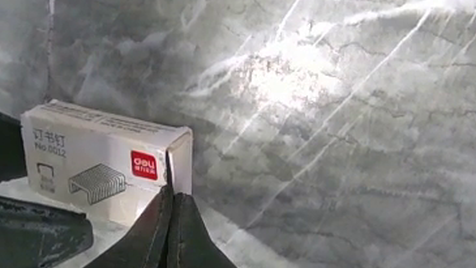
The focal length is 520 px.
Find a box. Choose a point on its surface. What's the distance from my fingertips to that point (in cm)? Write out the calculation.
Where the fingertips would meet: at (173, 206), depth ~ 14.9 cm
Box: at (102, 164), depth ~ 15.4 cm
Ahead = object depth - fingertip depth = 15.4 - 14.9 = 0.5 cm
Right of the fingertips ~ -2.2 cm
Down from the fingertips ~ -1.2 cm
Distance = sqrt(ahead**2 + right**2 + down**2) = sqrt(0.5**2 + (-2.2)**2 + (-1.2)**2) = 2.6 cm
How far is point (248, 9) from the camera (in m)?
0.132
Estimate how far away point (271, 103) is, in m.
0.137
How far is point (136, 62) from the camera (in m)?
0.157
